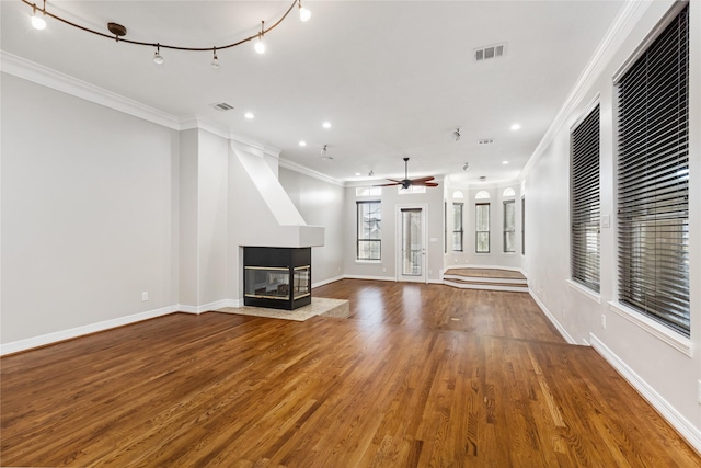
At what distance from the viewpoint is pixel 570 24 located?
260 cm

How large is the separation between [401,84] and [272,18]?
1.60m

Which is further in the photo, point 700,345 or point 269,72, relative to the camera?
point 269,72

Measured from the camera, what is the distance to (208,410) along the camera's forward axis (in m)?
2.17

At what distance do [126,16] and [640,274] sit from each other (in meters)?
4.41

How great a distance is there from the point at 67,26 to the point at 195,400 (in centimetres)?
316

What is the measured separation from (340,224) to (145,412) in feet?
25.5

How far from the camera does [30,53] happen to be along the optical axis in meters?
3.08

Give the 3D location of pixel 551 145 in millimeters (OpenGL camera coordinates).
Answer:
(3200, 1413, -5184)

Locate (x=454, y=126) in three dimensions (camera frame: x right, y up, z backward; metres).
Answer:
(1.59, 1.65, -5.01)

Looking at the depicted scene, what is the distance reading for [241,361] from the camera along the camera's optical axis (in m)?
3.04

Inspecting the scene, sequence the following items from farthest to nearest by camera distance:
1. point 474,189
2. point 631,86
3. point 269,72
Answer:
point 474,189
point 269,72
point 631,86

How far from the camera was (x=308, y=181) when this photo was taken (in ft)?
26.8

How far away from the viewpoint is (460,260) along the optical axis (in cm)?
1082

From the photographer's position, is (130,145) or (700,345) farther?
(130,145)

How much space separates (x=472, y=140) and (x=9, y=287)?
644 cm

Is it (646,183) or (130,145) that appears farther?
(130,145)

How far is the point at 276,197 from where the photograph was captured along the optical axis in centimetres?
555

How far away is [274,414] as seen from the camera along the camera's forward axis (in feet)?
6.96

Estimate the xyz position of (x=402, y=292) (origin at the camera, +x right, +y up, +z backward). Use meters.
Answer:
(1.25, -1.39, -7.80)

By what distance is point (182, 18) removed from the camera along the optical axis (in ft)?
8.39

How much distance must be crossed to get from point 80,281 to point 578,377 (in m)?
5.08

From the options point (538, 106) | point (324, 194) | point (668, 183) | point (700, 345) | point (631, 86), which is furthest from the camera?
point (324, 194)
